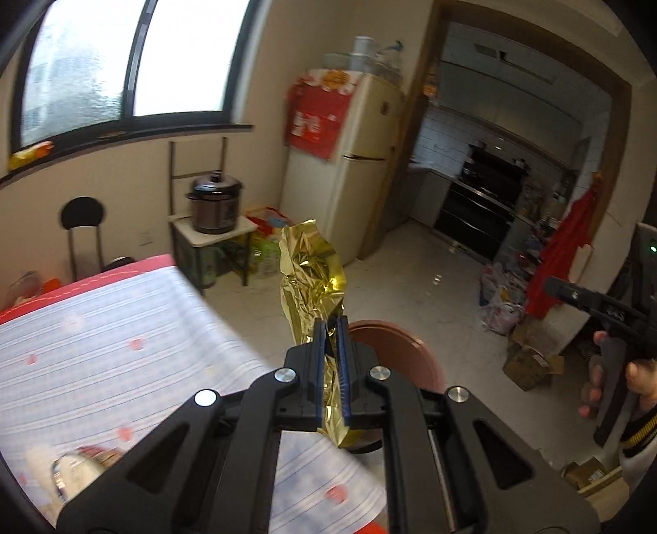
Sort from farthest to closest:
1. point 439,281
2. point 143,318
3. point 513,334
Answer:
point 439,281
point 513,334
point 143,318

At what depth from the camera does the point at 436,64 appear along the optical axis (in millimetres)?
1302

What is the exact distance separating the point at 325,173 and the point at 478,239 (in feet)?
7.308

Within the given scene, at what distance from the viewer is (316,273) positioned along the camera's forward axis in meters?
0.134

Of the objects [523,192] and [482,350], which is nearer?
[482,350]

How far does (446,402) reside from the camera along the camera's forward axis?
0.063 meters

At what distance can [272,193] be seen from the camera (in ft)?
5.902

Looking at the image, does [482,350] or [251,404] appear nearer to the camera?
[251,404]

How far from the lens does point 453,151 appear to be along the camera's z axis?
9.563ft

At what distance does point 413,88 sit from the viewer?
1.344 m

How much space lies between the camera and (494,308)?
1669 millimetres

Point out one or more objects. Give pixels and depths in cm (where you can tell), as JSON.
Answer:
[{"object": "checked cloth", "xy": [103, 341]}, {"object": "brown trash bin", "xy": [405, 362], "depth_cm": 54.3}, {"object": "crumpled gold foil wrapper", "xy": [310, 284], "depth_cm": 13.3}]

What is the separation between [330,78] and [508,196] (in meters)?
2.695

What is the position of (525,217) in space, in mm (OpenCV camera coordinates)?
(2240, -518, 2195)

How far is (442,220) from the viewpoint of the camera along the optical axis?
2.887 m

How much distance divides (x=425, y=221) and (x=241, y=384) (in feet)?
10.269

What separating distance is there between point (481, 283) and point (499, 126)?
78.98 inches

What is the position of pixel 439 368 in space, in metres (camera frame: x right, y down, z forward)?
(0.234, 0.223, 0.465)
